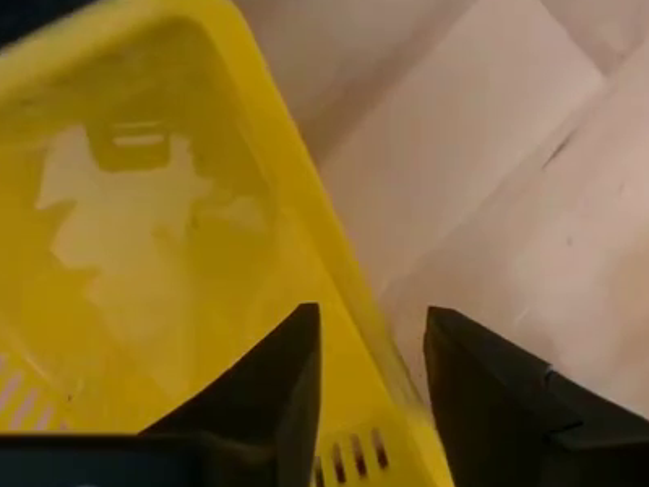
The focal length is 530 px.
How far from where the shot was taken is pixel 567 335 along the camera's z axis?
166 millimetres

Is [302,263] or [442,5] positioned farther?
[302,263]

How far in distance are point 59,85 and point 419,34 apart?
7.9cm

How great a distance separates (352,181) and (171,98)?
0.047 meters

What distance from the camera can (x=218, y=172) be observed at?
0.402 ft

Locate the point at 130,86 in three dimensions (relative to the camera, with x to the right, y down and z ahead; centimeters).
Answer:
(-4.1, -3.3, 11.1)

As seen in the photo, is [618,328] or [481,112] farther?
[618,328]

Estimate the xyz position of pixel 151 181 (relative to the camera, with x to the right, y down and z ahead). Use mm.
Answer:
(-40, -15, 121)

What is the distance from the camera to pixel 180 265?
0.133 meters

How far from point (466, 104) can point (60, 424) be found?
0.461ft

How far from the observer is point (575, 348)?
0.170 meters

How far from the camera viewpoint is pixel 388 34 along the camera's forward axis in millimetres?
116

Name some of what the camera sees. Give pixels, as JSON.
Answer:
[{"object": "end wall", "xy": [336, 284]}]

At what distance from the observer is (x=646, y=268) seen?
0.157 m

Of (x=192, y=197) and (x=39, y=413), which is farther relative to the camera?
(x=39, y=413)

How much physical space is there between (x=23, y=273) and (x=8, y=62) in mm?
63

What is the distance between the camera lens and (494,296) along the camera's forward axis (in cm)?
15.5

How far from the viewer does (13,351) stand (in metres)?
0.138
